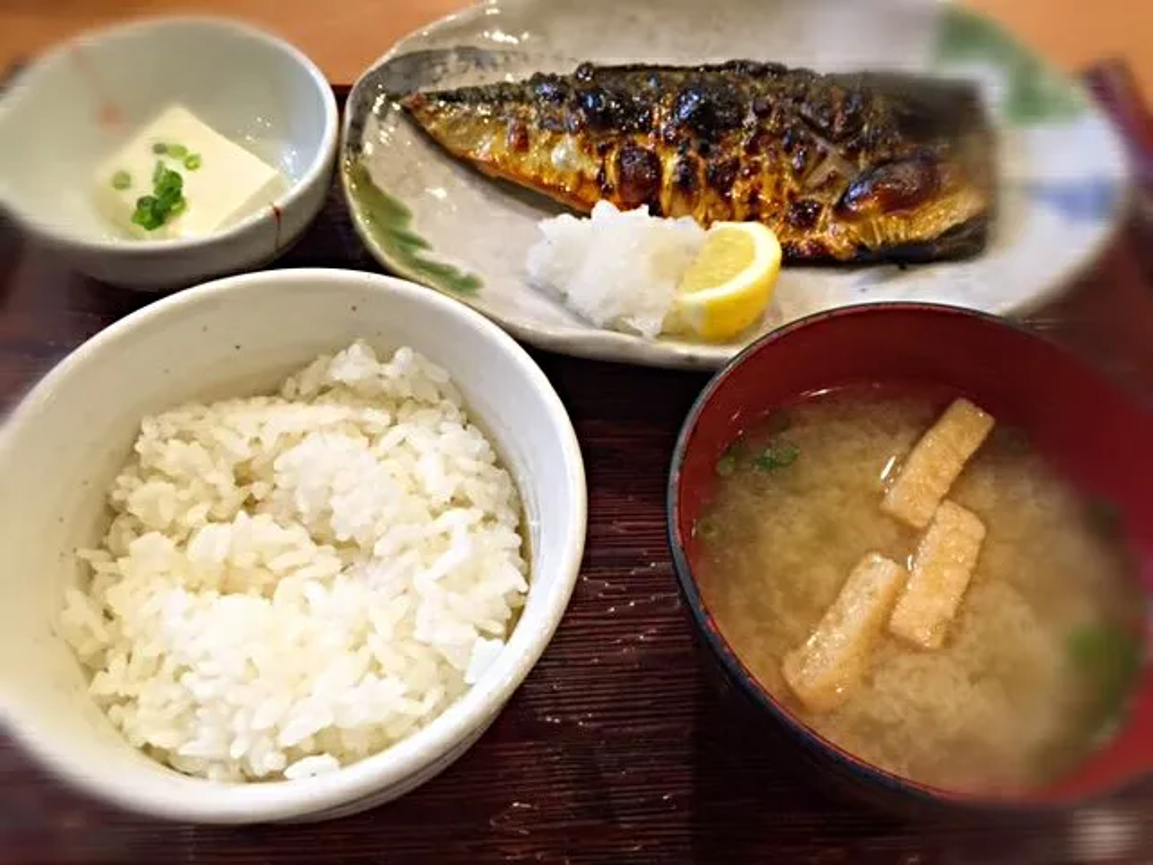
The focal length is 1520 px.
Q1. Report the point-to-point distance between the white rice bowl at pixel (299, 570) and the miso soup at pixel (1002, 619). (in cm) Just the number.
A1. 15

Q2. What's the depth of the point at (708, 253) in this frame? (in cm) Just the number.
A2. 42

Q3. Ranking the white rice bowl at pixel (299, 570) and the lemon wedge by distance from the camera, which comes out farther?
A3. lemon wedge

